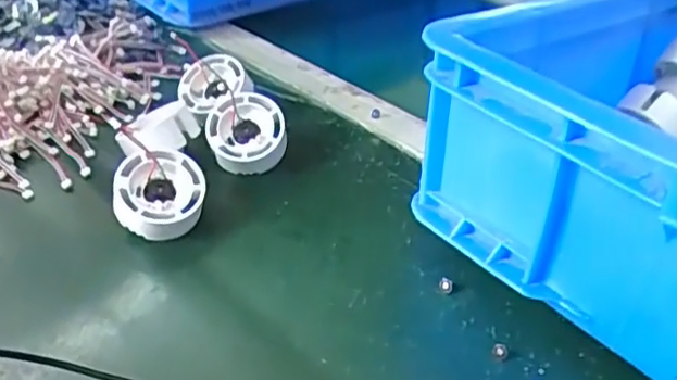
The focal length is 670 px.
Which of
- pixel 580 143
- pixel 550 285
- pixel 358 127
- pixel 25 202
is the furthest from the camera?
pixel 358 127

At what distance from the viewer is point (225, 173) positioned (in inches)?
18.77

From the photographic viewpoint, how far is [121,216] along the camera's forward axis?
0.417 meters

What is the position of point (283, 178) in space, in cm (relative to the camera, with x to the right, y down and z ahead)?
(-3.9, -0.8, 48.0)

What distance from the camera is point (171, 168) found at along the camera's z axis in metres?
0.430

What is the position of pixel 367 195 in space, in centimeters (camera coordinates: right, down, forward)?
(2.0, 0.4, 46.2)

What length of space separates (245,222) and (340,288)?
9.0 centimetres

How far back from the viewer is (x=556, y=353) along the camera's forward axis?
1.172ft

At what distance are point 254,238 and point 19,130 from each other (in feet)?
0.670

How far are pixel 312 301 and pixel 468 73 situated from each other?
6.32 inches

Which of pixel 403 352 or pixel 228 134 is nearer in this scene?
pixel 403 352

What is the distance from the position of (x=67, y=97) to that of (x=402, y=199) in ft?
0.932

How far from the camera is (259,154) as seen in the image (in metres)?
0.463

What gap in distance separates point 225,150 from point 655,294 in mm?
288

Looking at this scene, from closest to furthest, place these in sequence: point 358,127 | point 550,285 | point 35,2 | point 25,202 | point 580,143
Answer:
point 580,143 → point 550,285 → point 25,202 → point 358,127 → point 35,2

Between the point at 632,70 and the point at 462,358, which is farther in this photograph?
the point at 632,70

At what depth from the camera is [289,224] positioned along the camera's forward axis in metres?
0.443

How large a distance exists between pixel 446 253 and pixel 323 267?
76 mm

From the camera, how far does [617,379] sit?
0.341 meters

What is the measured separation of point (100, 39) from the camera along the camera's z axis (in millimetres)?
614

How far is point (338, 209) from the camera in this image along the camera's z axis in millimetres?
457

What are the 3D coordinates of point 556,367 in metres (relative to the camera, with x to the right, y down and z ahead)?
(0.115, 0.094, 0.351)
